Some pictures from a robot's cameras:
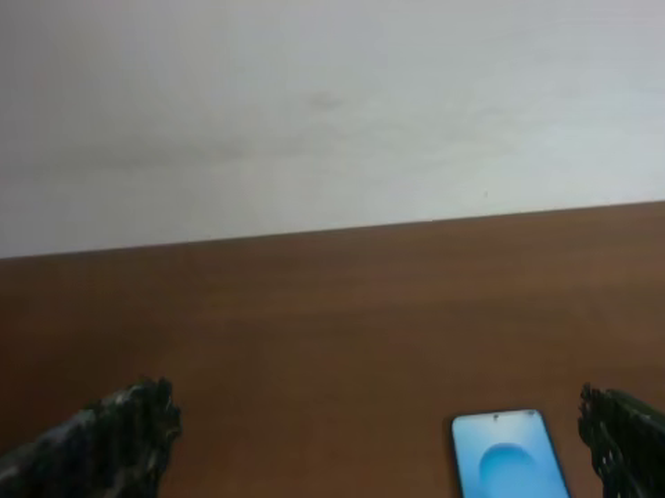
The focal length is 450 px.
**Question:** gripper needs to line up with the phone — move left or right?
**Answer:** Right

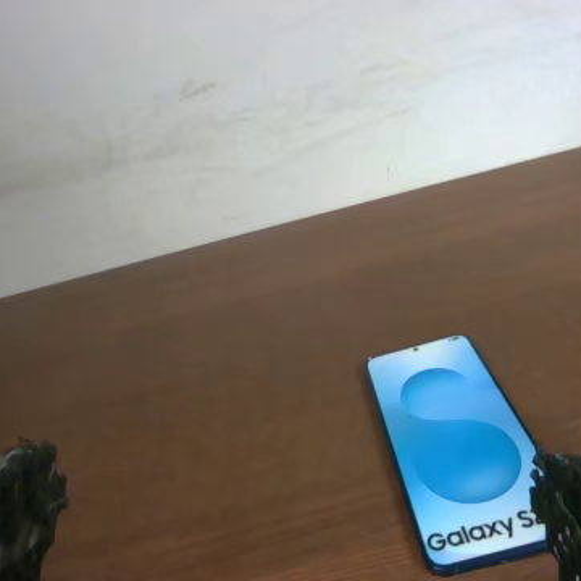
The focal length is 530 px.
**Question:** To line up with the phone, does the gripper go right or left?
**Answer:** Right

